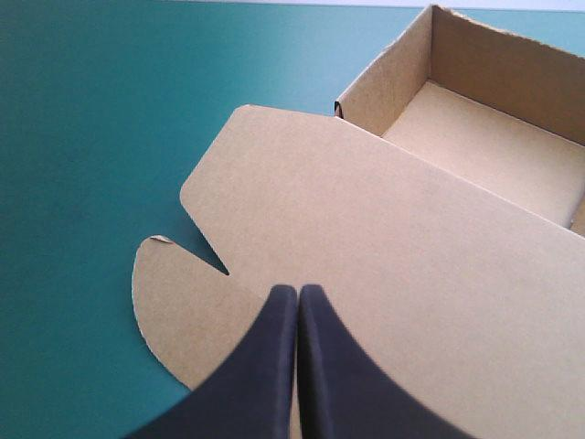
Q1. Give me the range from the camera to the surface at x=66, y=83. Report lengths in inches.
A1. 24.2

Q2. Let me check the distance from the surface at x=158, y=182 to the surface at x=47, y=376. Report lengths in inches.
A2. 8.6

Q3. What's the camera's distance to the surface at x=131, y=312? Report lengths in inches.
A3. 17.0

